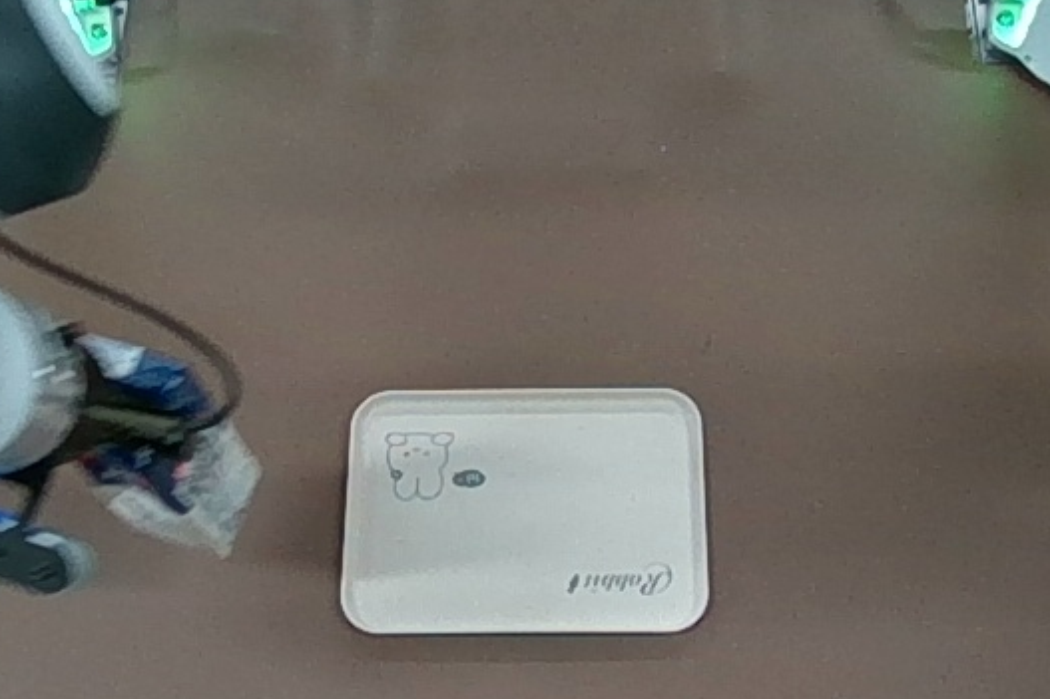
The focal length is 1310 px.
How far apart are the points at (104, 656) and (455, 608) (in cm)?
29.3
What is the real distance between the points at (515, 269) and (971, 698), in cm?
54.9
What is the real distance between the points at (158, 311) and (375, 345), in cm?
20.7
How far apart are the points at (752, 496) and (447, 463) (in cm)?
26.5
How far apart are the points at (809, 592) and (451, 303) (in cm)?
41.3
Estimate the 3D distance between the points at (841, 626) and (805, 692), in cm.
6.5
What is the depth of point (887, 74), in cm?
127.8
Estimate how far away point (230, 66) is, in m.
1.29
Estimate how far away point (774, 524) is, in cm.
111.7
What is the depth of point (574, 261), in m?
1.22
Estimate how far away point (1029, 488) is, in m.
1.12
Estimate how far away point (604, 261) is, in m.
1.21
